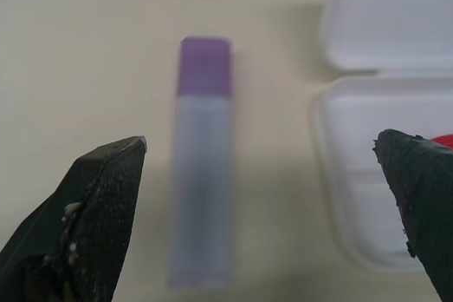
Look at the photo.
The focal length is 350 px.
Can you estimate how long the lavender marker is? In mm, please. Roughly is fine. 121 millimetres or so.
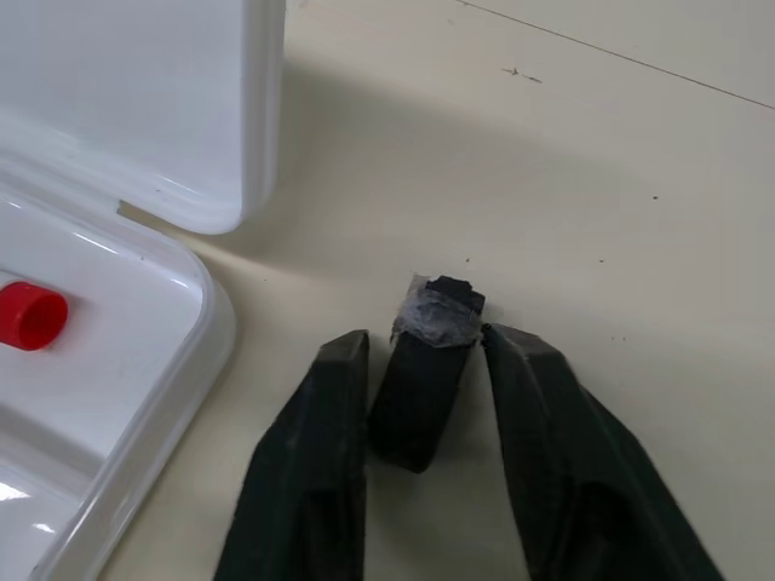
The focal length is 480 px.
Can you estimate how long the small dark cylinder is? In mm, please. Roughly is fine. 41 millimetres or so.
